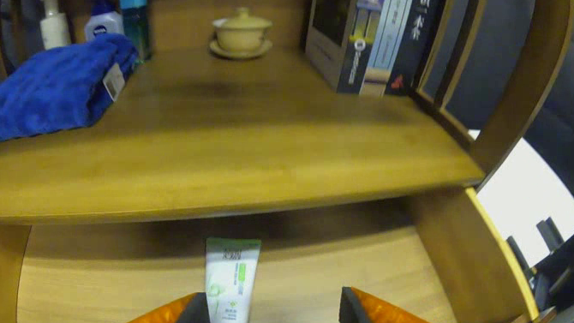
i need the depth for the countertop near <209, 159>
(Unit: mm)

199

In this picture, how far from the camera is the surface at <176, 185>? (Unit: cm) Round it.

17

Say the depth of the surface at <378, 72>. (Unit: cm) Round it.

30

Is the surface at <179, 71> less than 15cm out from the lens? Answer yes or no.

No.

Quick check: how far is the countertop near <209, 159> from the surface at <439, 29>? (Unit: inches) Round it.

12

